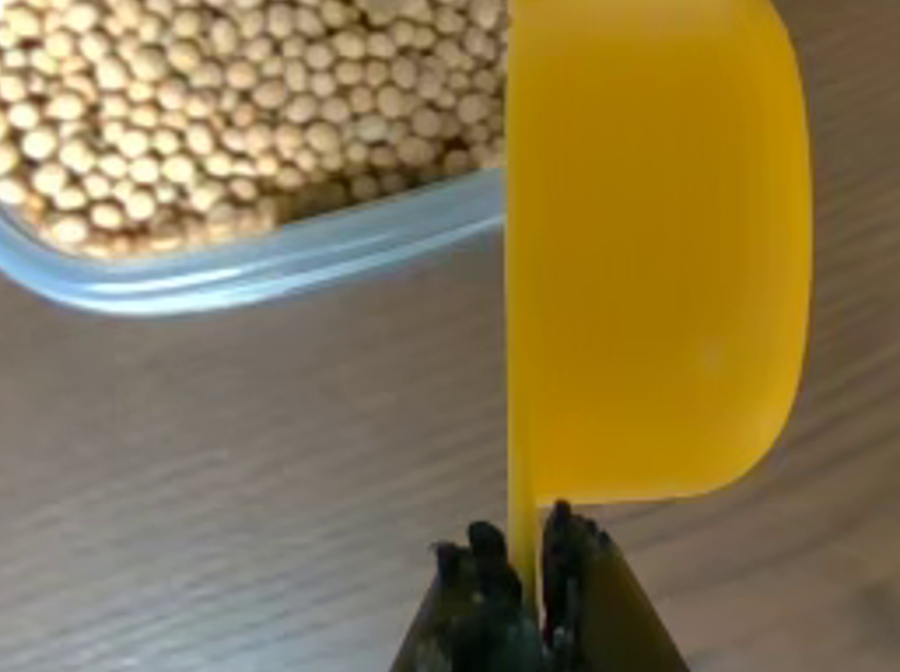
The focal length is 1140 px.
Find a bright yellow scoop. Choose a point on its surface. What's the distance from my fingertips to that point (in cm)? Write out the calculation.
Where the fingertips would meet: pixel (494, 649), depth ≈ 9.5 cm
Bright yellow scoop: pixel (660, 145), depth ≈ 10.3 cm
Ahead = object depth − fingertip depth = 10.3 − 9.5 = 0.8 cm
Right of the fingertips ≈ 1.5 cm
Down from the fingertips ≈ -4.3 cm
Total distance = √(ahead² + right² + down²) = √(0.8² + 1.5² + (-4.3)²) = 4.6 cm
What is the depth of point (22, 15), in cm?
23.9
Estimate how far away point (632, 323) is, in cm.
10.1
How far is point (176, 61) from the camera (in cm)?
24.7
